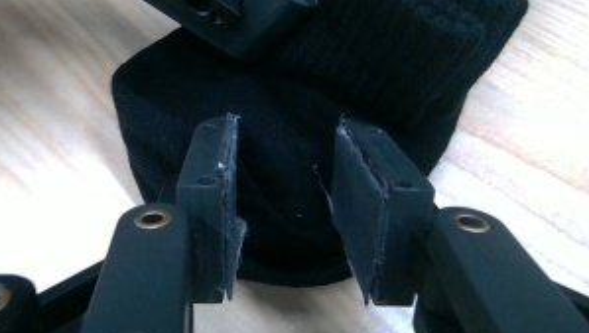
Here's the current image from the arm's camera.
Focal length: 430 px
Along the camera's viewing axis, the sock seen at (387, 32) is 10 centimeters out.
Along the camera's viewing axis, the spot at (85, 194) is 11 centimeters out.
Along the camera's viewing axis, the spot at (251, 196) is 10 centimeters out.
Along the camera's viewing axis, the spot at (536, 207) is 11 centimeters out.
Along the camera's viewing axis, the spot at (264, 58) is 10 centimeters out.
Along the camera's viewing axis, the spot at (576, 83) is 13 centimeters out.
